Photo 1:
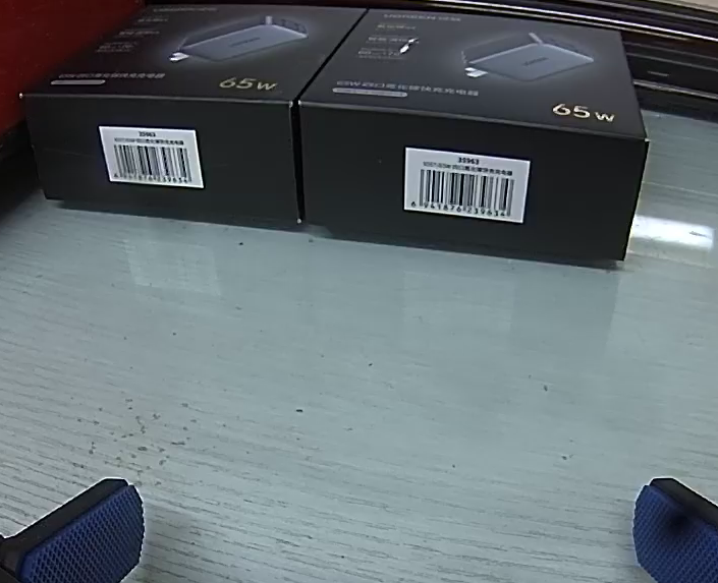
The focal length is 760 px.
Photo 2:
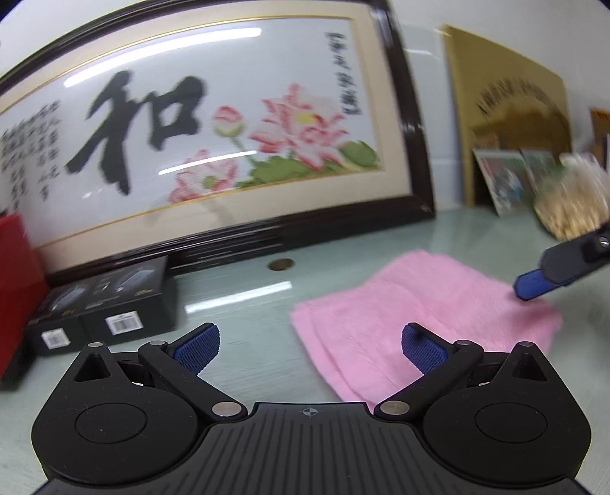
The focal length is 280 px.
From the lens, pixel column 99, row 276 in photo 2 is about 293 millimeters away.
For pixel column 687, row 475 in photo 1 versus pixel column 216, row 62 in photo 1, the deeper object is pixel column 216, row 62 in photo 1.
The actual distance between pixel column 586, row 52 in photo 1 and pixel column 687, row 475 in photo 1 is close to 154 millimeters.
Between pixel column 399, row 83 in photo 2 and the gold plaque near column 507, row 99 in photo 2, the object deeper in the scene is the gold plaque near column 507, row 99 in photo 2.
